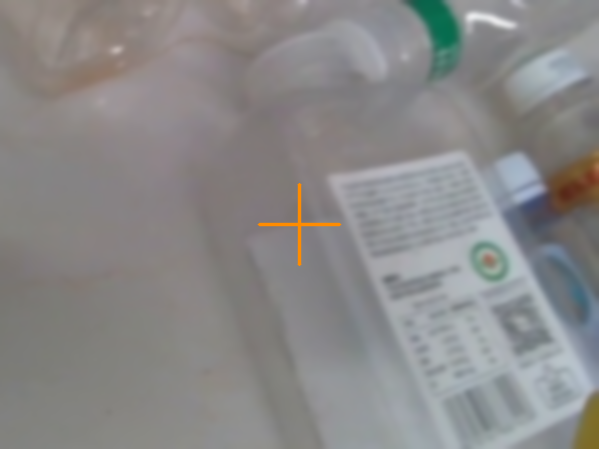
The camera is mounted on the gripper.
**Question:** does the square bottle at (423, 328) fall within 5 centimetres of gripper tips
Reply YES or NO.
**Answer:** NO

